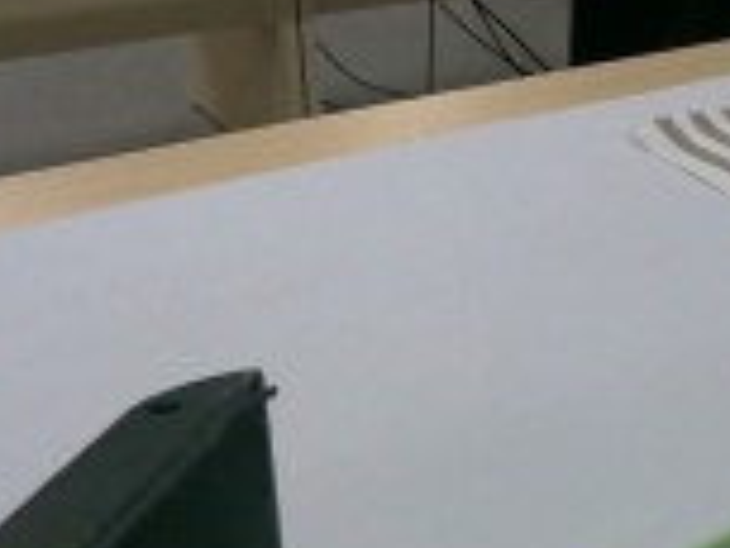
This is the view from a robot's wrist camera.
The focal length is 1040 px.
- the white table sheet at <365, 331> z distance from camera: 36.6 centimetres
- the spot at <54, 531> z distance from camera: 7.7 centimetres
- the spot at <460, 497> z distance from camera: 29.0 centimetres
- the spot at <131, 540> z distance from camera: 7.7 centimetres
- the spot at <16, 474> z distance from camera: 31.2 centimetres
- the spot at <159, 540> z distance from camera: 8.1 centimetres
